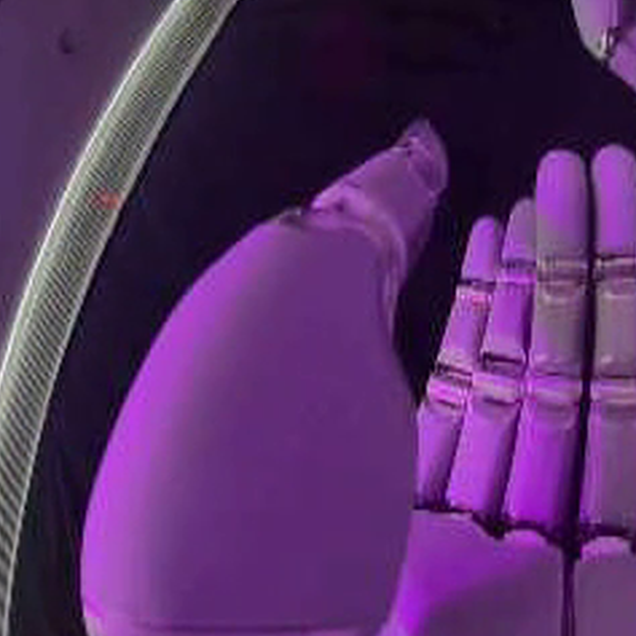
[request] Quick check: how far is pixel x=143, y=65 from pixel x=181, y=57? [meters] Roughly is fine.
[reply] 0.2
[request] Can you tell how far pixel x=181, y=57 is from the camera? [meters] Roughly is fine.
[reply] 1.4
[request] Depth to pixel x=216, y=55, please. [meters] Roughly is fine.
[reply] 1.3
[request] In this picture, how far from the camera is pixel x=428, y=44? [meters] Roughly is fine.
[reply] 0.8
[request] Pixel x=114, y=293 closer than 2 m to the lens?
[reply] yes
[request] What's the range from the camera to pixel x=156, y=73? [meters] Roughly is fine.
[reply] 1.4
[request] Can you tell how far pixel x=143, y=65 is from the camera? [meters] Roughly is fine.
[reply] 1.4
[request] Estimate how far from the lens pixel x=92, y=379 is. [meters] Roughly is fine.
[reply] 1.1
